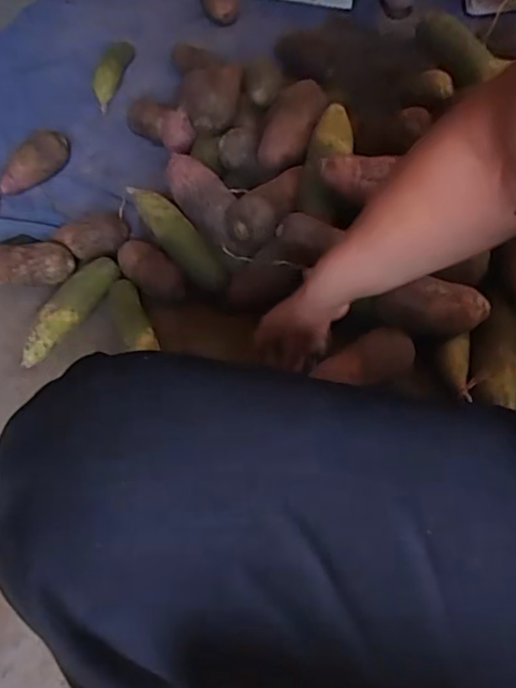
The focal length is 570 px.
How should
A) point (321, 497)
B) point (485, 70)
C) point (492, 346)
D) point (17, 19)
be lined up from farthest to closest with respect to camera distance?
point (17, 19)
point (485, 70)
point (492, 346)
point (321, 497)

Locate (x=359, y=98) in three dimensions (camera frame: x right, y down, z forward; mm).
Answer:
(194, -469, 1123)

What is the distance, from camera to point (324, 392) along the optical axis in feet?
0.861

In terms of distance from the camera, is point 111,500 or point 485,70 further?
point 485,70

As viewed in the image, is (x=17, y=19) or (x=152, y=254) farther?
(x=17, y=19)

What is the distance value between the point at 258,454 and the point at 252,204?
1.962ft

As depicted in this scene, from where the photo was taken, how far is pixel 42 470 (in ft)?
0.648

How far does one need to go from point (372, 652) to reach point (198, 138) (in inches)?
36.49

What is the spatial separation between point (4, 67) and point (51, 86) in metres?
0.103

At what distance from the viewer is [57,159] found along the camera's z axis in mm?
1022

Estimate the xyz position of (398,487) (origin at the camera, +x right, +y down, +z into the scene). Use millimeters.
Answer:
(60, 61, 242)

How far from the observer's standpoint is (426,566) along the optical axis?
24.6 centimetres

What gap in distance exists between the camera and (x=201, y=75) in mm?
1020

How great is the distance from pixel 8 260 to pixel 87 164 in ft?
1.151

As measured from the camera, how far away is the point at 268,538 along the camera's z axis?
0.696 feet

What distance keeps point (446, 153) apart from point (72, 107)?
3.895 feet

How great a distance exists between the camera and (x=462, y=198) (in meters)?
0.365

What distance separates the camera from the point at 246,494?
8.34 inches

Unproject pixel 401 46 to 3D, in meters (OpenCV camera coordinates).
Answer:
(0.312, -0.648, 1.287)

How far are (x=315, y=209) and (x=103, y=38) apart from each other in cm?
92.9

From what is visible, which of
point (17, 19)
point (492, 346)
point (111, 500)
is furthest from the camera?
point (17, 19)

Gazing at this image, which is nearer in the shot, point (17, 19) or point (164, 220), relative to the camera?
point (164, 220)

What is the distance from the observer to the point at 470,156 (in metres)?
0.337
